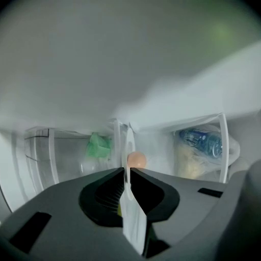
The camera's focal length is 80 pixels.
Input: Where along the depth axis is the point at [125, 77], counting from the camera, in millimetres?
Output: ~65 mm
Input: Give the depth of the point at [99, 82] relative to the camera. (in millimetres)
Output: ~68 mm
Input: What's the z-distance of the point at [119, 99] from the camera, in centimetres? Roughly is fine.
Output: ~10 cm
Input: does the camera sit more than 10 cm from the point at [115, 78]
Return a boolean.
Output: false
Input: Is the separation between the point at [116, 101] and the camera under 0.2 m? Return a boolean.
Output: true
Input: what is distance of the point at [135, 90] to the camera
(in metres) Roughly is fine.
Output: ~0.08 m
